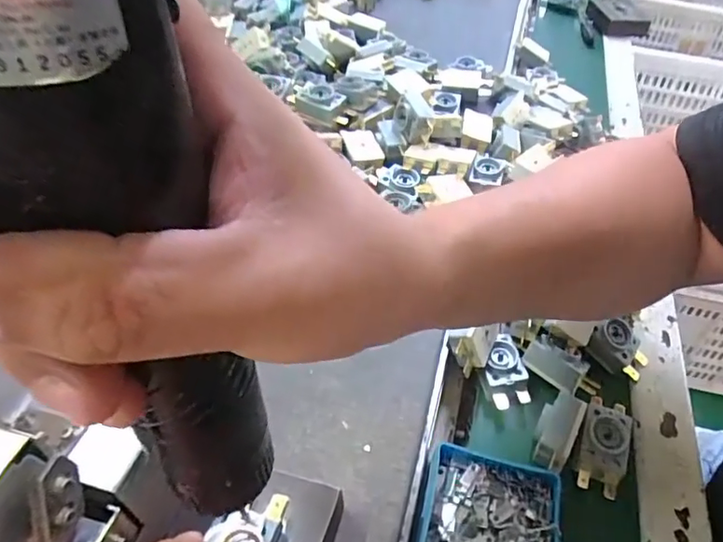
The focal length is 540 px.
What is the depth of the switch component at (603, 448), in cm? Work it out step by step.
Edges: (625, 408), (603, 496)
True span ≈ 5.4 cm
Span in the image = √((625 - 603)² + (496 - 408)²) = 91 px
Distance = focal length × true span / span in the image = 540 × 5.4 / 91 = 32.0 cm
